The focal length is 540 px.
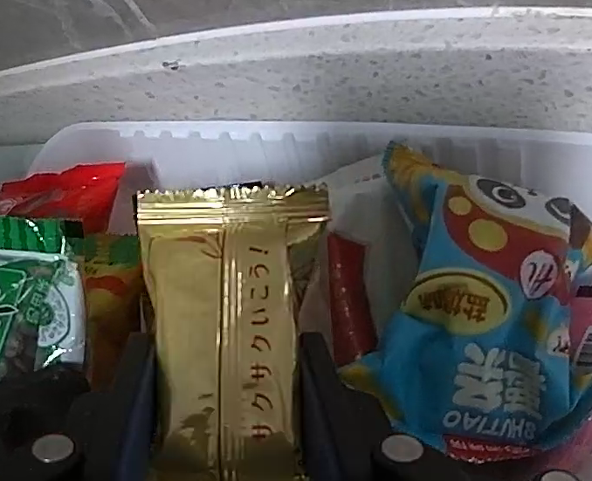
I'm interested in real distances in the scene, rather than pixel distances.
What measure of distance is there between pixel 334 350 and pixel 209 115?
123 mm

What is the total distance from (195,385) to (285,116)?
0.13m

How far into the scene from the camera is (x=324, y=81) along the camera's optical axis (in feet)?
0.61

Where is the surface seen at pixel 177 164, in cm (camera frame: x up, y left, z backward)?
(3.2, 4.9, -21.9)

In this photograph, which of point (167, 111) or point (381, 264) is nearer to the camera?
point (381, 264)

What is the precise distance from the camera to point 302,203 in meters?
0.12

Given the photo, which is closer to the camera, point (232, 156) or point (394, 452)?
point (394, 452)

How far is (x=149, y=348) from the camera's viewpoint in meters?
0.11

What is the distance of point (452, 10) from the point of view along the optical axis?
15.9cm

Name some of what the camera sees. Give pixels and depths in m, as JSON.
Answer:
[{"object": "gold snack packet", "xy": [227, 350], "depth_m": 0.109}]

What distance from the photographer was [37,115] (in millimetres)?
260

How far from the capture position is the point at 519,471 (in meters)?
0.11

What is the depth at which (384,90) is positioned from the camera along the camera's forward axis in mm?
183

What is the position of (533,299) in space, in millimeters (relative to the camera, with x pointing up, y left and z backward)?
(-14, -56, -117)

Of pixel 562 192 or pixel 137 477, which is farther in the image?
pixel 562 192

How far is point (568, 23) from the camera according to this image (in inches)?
5.63

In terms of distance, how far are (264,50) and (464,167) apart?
0.269ft

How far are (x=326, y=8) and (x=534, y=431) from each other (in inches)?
5.73
